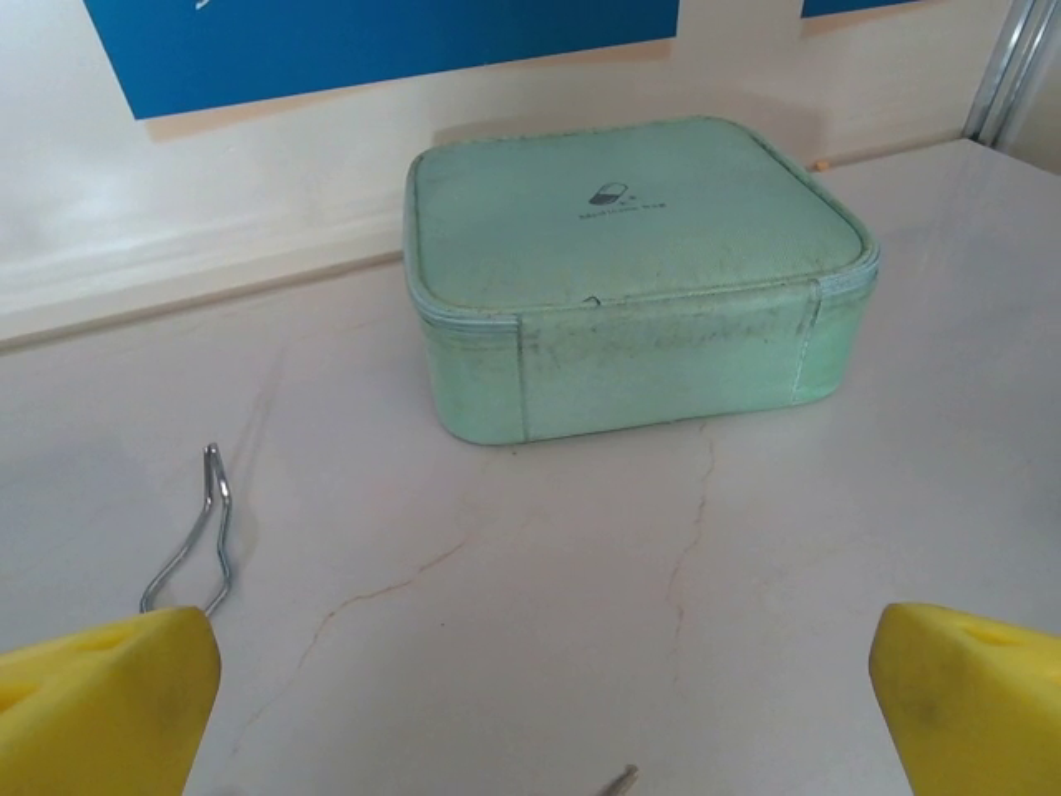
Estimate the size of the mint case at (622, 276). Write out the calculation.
True size ≈ 24.5 cm
Edge pixels: (414, 301), (878, 247)
Size in the image = √((878 − 414)² + (301 − 247)²) = 467 px
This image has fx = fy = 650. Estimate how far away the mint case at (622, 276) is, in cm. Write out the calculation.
Distance from the camera = focal length × true size / size in the image = 650 × 24.5 / 467 = 34.1 cm
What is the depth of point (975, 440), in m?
0.359
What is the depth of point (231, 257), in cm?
51.2
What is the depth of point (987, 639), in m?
0.078
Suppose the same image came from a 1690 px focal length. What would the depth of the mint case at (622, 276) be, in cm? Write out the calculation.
Distance from the camera = focal length × true size / size in the image = 1690 × 24.5 / 467 = 88.7 cm
